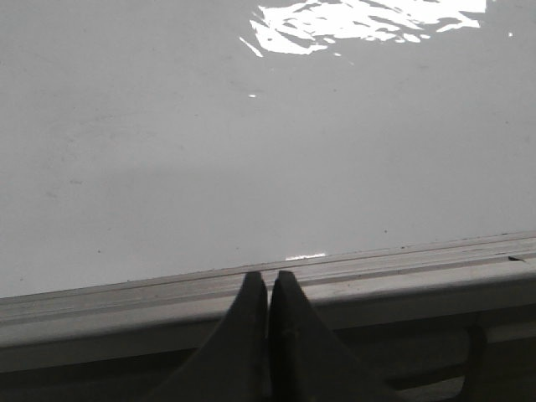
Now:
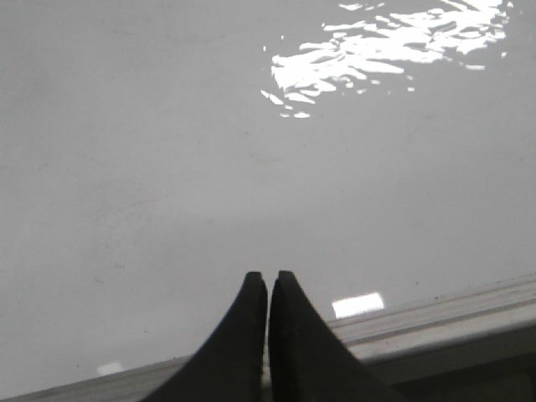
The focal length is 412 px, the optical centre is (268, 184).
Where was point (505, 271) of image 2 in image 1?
[472, 228]
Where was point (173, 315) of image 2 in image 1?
[131, 239]
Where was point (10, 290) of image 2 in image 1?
out of view
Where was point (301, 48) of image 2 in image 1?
out of view
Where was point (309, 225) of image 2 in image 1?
[285, 162]
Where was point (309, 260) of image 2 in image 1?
[280, 197]
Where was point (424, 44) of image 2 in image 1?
out of view
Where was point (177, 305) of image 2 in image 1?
[136, 229]
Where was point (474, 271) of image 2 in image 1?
[442, 225]
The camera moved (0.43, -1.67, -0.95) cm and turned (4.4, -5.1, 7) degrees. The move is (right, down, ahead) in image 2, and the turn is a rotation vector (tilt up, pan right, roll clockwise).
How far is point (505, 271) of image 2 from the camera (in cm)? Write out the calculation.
Match in image 1: (472, 228)
Lens distortion: small
With the camera's turn undone = (472, 228) rotated by (-4.4, 5.1, -7) degrees = (528, 234)
Parallax in y = 234 - 271 = -37 px
Pixels from centre = 234 - 184 = 50 px
Depth = (focal length * move down - pixels from centre * move ahead) / parallax = (412 * (-1.67) - 50 * (-0.95)) / (-37) = (-688.04 - (-47.5)) / (-37) = -640.54 / (-37) = 17.3 cm
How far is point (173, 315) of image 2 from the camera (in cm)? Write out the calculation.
Match in image 1: (131, 239)
Lens distortion: small
With the camera's turn undone = (131, 239) rotated by (-4.4, 5.1, -7) degrees = (178, 284)
Parallax in y = 284 - 315 = -31 px
Pixels from centre = 284 - 184 = 100 px
Depth = (focal length * move down - pixels from centre * move ahead) / parallax = (412 * (-1.67) - 100 * (-0.95)) / (-31) = (-688.04 - (-95)) / (-31) = -593.04 / (-31) = 19.1 cm
